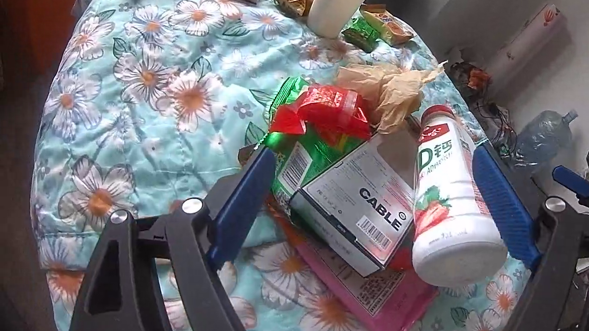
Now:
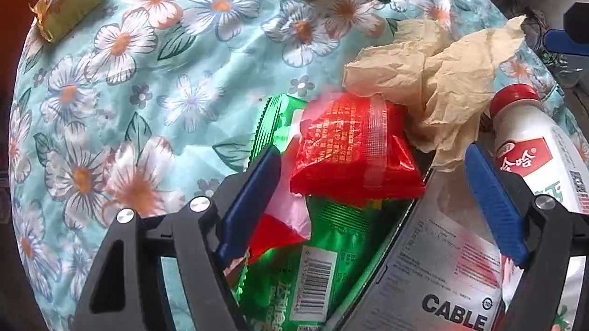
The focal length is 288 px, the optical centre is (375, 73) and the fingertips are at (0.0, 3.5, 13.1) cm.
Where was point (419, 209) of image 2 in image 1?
[365, 145]
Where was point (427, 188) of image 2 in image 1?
[372, 138]
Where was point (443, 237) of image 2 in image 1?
[377, 165]
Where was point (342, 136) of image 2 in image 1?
[330, 96]
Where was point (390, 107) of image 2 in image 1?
[359, 96]
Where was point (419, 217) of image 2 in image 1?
[365, 149]
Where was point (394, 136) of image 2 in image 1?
[358, 108]
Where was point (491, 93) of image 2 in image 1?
[417, 92]
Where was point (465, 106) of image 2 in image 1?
[401, 96]
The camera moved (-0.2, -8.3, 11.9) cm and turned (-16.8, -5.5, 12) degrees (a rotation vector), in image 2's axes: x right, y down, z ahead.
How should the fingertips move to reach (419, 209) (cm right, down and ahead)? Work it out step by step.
In image 1: (365, 145)
Lens distortion: large, but it has little effect on this depth
Without the rotation = (365, 145) rotated by (16.8, 5.5, -12) degrees = (399, 57)
Shift in y = 57 - 209 = -152 px
Pixels from centre = 57 - 73 = -16 px
Depth = (focal length × move down - pixels from centre × move ahead) / shift = (288 × (-8.3) - (-16) × 11.9) / (-152) = (-2390.4 - (-190.4)) / (-152) = -2200 / (-152) = 14.5 cm
Right of the camera ≈ 2.4 cm
Down from the camera ≈ 7.6 cm
From the fingertips = (right, down, depth) - fingertips = (2.4, 7.6, 14.5) - (0.0, 3.5, 13.1) = (2.4, 4.1, 1.4) cm
Between the fingers? no
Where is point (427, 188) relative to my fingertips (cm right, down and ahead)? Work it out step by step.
In image 1: (372, 138)
Lens distortion: small
Without the rotation = (372, 138) rotated by (16.8, 5.5, -12) degrees = (404, 49)
Shift in y = 49 - 188 = -139 px
Pixels from centre = 49 - 73 = -24 px
Depth = (focal length × move down - pixels from centre × move ahead) / shift = (288 × (-8.3) - (-24) × 11.9) / (-139) = (-2390.4 - (-285.6)) / (-139) = -2104.8 / (-139) = 15.1 cm
Right of the camera ≈ 2.9 cm
Down from the camera ≈ 6.5 cm
From the fingertips = (right, down, depth) - fingertips = (2.9, 6.5, 15.1) - (0.0, 3.5, 13.1) = (2.9, 3.0, 2.0) cm
Between the fingers? no
